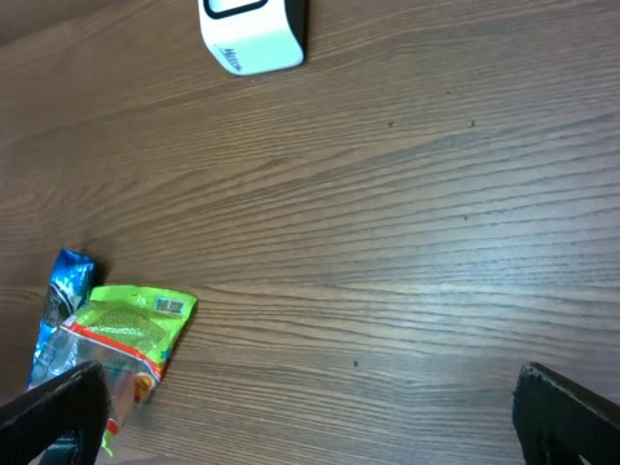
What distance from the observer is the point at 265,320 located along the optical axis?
1.237ft

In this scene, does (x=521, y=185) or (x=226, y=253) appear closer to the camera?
(x=521, y=185)

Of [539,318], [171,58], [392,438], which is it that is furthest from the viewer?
[171,58]

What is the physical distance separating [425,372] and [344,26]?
1.040 feet

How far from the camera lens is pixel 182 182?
1.463 feet

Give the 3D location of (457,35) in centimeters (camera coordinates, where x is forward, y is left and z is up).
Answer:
(34.9, -12.4, 16.5)

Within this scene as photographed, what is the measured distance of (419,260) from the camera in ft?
1.085

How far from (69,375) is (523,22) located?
0.381 m

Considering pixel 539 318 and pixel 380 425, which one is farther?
pixel 380 425

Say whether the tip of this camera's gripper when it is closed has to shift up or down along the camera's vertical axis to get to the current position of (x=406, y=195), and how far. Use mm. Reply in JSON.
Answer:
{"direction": "up", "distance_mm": 65}

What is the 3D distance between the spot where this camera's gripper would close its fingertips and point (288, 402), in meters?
0.283

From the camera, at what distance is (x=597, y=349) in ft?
0.897

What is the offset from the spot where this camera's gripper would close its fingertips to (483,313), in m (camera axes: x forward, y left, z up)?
(0.210, -0.127, -0.024)

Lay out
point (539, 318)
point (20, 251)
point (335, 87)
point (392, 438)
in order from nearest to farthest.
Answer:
1. point (539, 318)
2. point (392, 438)
3. point (335, 87)
4. point (20, 251)

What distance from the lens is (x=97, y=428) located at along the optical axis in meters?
0.091

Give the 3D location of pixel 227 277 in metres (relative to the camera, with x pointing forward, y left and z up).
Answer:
(0.402, 0.078, -0.043)

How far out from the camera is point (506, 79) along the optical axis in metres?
0.326

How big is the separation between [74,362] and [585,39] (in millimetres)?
493

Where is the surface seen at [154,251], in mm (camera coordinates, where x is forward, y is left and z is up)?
(446, 166, -20)

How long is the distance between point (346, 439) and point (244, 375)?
0.346 feet

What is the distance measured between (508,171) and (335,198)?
140mm

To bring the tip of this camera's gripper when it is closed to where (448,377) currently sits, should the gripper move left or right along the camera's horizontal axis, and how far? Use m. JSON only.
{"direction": "right", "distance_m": 0.103}

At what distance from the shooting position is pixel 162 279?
434mm

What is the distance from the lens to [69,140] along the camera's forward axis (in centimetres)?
54.0

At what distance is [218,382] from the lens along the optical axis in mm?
386

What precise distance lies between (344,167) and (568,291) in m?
0.196

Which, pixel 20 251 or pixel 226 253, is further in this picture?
pixel 20 251
